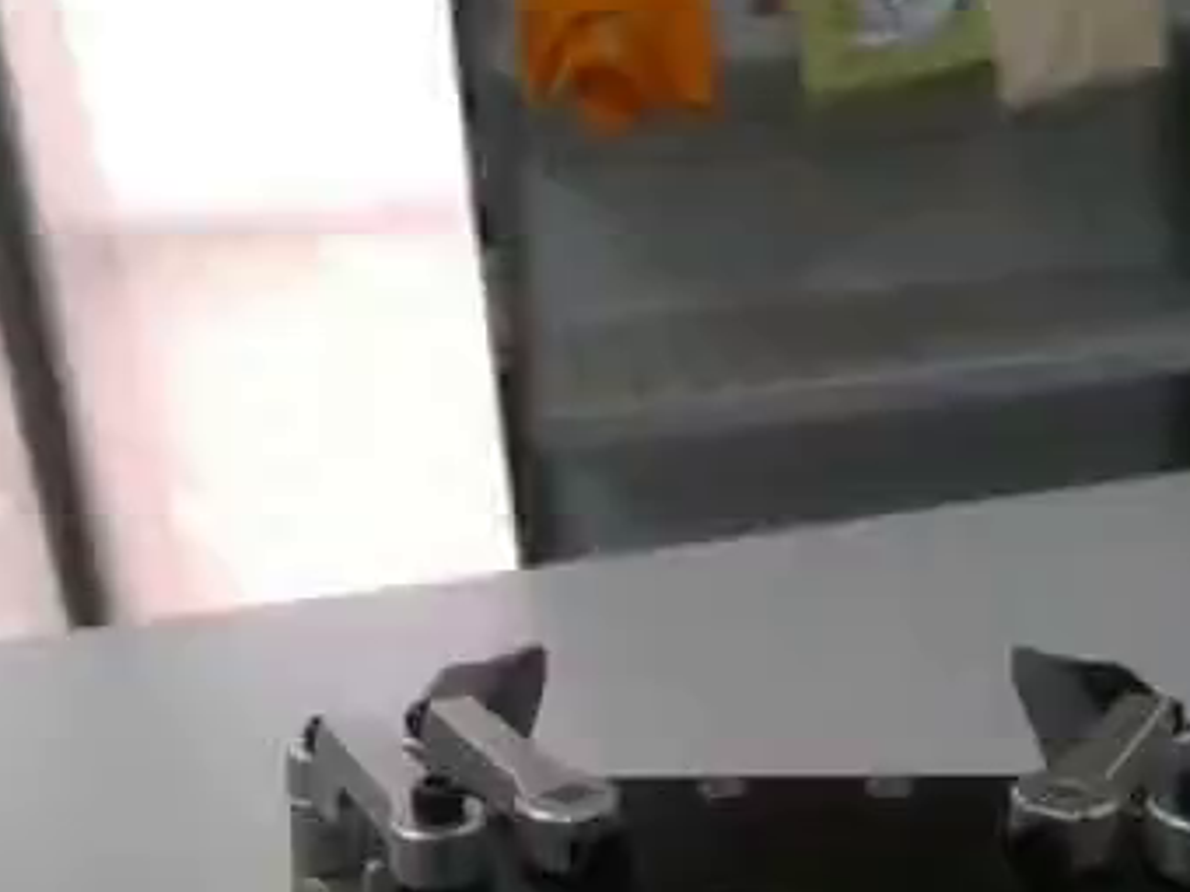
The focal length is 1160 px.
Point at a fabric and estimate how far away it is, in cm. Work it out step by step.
Position in the image: (621, 22)
Endpoints: (522, 48), (714, 38)
Apparent span = sqrt((714 - 522)**2 + (48 - 38)**2) = 192 px
Real span ~ 18.0 cm
Depth = focal length * real span / apparent span = 1160 * 18.0 / 192 = 108.8 cm
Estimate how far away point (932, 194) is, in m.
1.55
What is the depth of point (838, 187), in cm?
153.1
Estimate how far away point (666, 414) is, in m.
1.16
